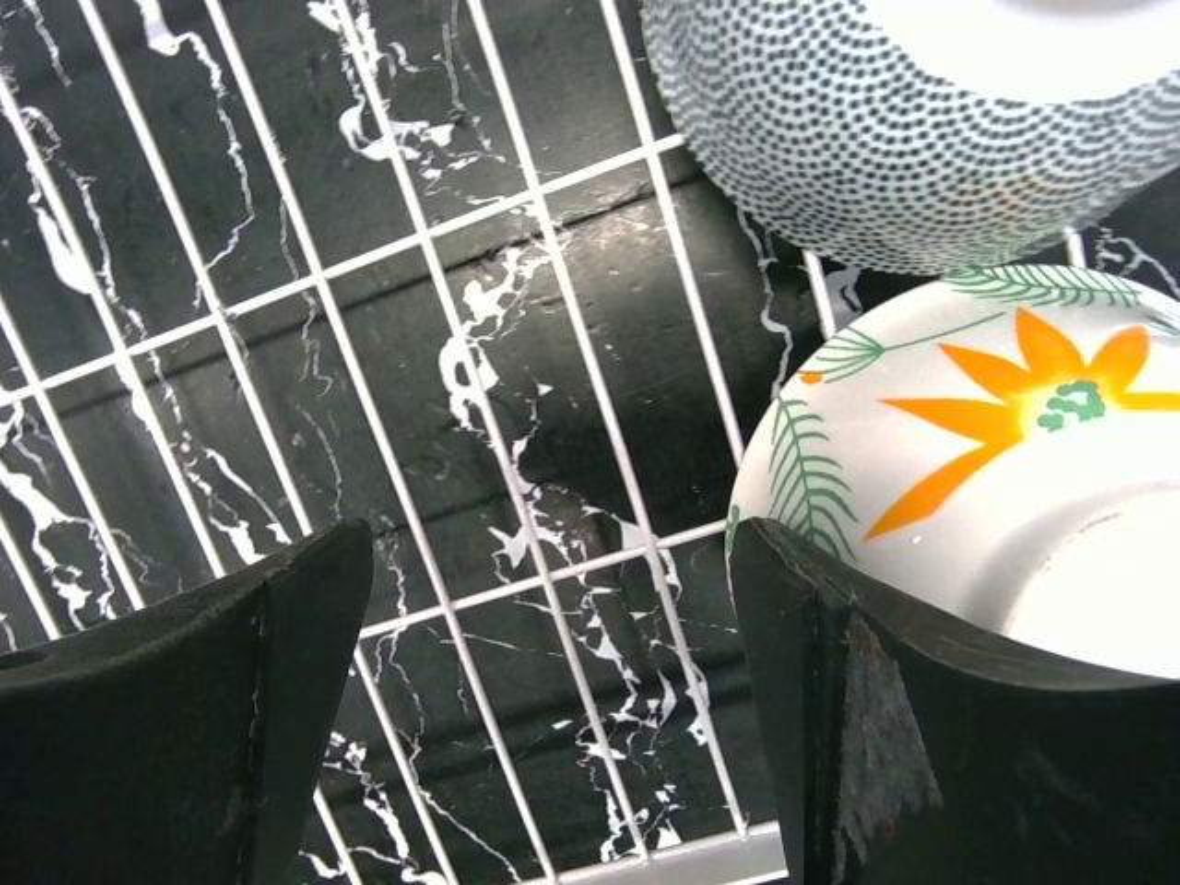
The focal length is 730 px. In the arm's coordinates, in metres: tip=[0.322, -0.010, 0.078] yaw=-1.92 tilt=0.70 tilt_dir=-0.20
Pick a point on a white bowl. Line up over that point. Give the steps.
White bowl: pixel (996, 480)
Spot straight below the gripper: (584, 464)
Offset right in the image ≈ 0.079 m
Offset up in the image ≈ 0.016 m (measured parallel to the ground, though from here the point appears below the landing spot)
Image right, in the arm's axes = (cos(yaw), sin(yaw)) = (cos(-1.92), sin(-1.92)) = (-0.342, -0.940)
Image up, in the arm's axes = (-sin(yaw), cos(yaw)) = (0.940, -0.342)
Move = offset right * image right + offset up * image up = 0.079 * (-0.342, -0.940) + 0.016 * (0.940, -0.342) = (-0.012, -0.080) m
Goal = tip + move = (0.322, -0.010) + (-0.012, -0.080) = (0.310, -0.090) m
Length of the move = sqrt((-0.012)^2 + (-0.080)^2) = 0.081 m
Already lined up (within 0.02 m)? 0.081 >= 0.02, so no
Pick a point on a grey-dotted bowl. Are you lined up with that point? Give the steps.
Grey-dotted bowl: pixel (904, 129)
Spot straight below the gripper: (584, 464)
Offset right in the image ≈ 0.058 m
Offset up in the image ≈ 0.072 m
Image right, in the arm's axes = (cos(yaw), sin(yaw)) = (cos(-1.92), sin(-1.92)) = (-0.342, -0.940)
Image up, in the arm's axes = (-sin(yaw), cos(yaw)) = (0.940, -0.342)
Move = offset right * image right + offset up * image up = 0.058 * (-0.342, -0.940) + 0.072 * (0.940, -0.342) = (0.048, -0.079) m
Goal = tip + move = (0.322, -0.010) + (0.048, -0.079) = (0.370, -0.089) m
Length of the move = sqrt(0.048^2 + (-0.079)^2) = 0.092 m
Lined up (within 0.02 m)? 0.092 >= 0.02, so no
